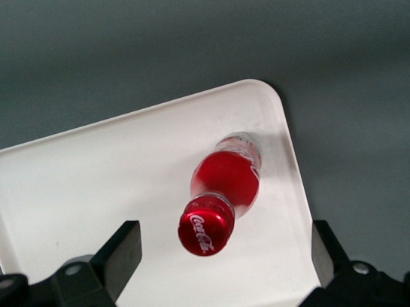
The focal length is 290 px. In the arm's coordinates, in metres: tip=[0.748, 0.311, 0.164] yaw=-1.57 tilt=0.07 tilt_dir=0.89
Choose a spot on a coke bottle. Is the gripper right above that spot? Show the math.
Coke bottle: pixel (223, 190)
Spot straight below the gripper: (223, 226)
Gap right in the picture ≈ -0.003 m
Gap up in the picture ≈ 0.011 m
Picture right, in the arm's axes = (cos(yaw), sin(yaw)) = (cos(-1.57), sin(-1.57)) = (0.001, -1.000)
Picture up, in the arm's axes = (-sin(yaw), cos(yaw)) = (1.000, 0.001)
Move = gap right × picture right + gap up × picture up = -0.003 × (0.001, -1.000) + 0.011 × (1.000, 0.001) = (0.011, 0.003) m
Goal = tip + move = (0.748, 0.311) + (0.011, 0.003) = (0.759, 0.314) m
Distance to move = √(0.011² + 0.003²) = 0.011 m
Lined up (within 0.02 m)? 0.011 < 0.02, so yes
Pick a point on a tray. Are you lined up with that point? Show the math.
Tray: pixel (88, 186)
Spot straight below the gripper: (223, 226)
Gap right in the picture ≈ -0.180 m
Gap up in the picture ≈ -0.027 m (as if seen from straight overhead; perspective puts the point's pixel above the landing spot)
Picture right, in the arm's axes = (cos(yaw), sin(yaw)) = (cos(-1.57), sin(-1.57)) = (0.001, -1.000)
Picture up, in the arm's axes = (-sin(yaw), cos(yaw)) = (1.000, 0.001)
Move = gap right × picture right + gap up × picture up = -0.180 × (0.001, -1.000) + (-0.027) × (1.000, 0.001) = (-0.027, 0.180) m
Goal = tip + move = (0.748, 0.311) + (-0.027, 0.180) = (0.721, 0.491) m
Distance to move = √((-0.027)² + 0.180²) = 0.182 m
Lined up (within 0.02 m)? 0.182 ≥ 0.02, so no
